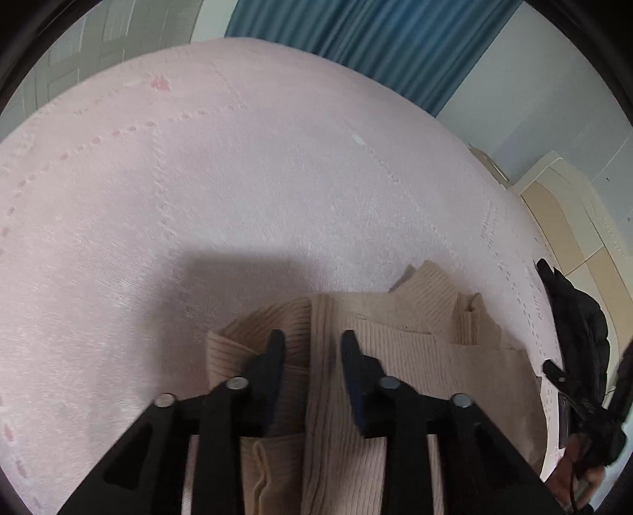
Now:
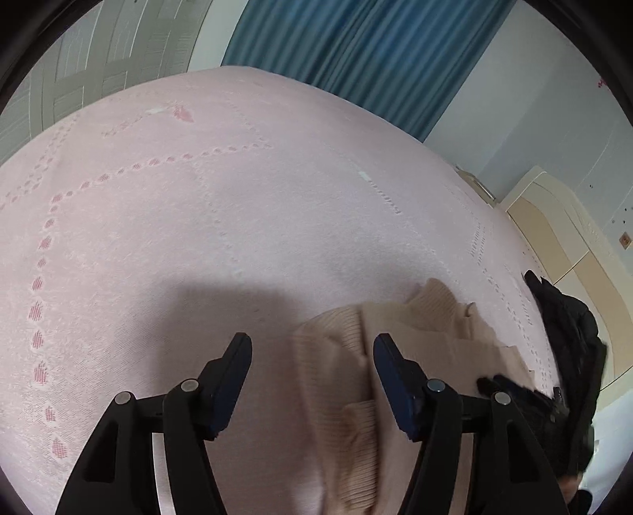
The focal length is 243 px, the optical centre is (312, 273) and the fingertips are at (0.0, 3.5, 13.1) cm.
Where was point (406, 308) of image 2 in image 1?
[390, 299]
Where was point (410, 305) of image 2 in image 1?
[396, 294]
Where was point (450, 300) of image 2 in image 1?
[449, 289]
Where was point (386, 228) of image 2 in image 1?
[381, 198]
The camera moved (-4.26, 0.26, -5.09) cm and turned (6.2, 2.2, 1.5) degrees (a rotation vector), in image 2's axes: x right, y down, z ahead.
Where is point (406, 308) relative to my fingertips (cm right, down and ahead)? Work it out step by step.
In image 1: (390, 299)
Lens distortion: too large to triangulate
Depth by eye ~ 23.1 cm
Right of the camera ~ 9.5 cm
Down from the camera ~ 3.6 cm
From the fingertips = (right, down, depth) - fingertips = (9.5, 3.6, 23.1) - (0.0, 3.5, 13.1) = (9.5, 0.1, 10.0) cm
Would the fingertips close on that exact spot? no
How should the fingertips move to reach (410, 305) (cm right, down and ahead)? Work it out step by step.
In image 1: (396, 294)
Lens distortion: too large to triangulate
Depth by eye ~ 23.8 cm
Right of the camera ~ 10.3 cm
Down from the camera ~ 3.4 cm
From the fingertips = (right, down, depth) - fingertips = (10.3, 3.4, 23.8) - (0.0, 3.5, 13.1) = (10.3, -0.1, 10.7) cm
Would the fingertips close on that exact spot? no
